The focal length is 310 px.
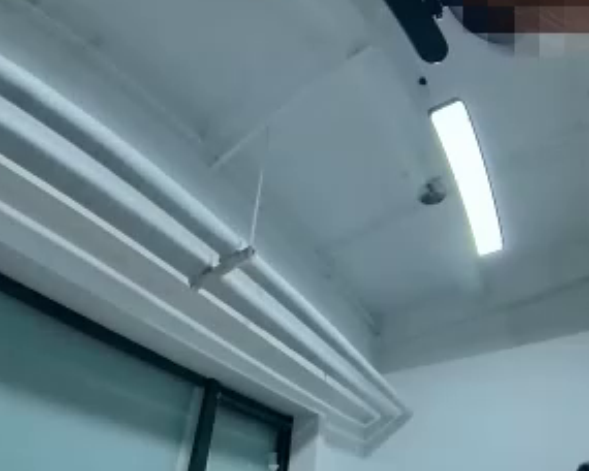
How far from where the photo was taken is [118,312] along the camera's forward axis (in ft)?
4.210

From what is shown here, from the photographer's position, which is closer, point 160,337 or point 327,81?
point 160,337

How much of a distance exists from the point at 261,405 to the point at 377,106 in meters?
2.256

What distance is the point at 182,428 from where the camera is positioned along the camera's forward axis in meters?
1.498

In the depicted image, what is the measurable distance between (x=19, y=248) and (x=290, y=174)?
1.924m

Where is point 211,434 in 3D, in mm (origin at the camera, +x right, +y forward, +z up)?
(-472, 1529, -1161)

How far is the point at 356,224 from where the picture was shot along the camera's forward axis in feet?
9.361

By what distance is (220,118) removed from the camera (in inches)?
86.96

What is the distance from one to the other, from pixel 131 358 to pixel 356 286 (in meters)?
2.464

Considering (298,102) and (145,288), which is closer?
(145,288)

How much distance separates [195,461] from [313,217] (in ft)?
6.995

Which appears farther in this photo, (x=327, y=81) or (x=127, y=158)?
(x=327, y=81)

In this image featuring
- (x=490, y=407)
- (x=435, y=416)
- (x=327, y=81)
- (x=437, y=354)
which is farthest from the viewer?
(x=437, y=354)

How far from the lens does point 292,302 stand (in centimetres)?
153.4

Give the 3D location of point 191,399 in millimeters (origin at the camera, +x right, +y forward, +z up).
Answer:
(-632, 1659, -994)

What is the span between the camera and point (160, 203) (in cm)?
112.3

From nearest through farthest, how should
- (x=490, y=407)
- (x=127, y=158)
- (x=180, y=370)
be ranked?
(x=127, y=158) < (x=180, y=370) < (x=490, y=407)

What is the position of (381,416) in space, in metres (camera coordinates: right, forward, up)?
(0.943, 2.749, -1.725)

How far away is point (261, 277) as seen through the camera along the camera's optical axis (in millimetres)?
1418

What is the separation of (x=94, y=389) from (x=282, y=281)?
3.602 feet

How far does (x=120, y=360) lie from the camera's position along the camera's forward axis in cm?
141.3

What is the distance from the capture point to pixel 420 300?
11.521ft

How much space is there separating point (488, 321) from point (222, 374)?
9.056 ft
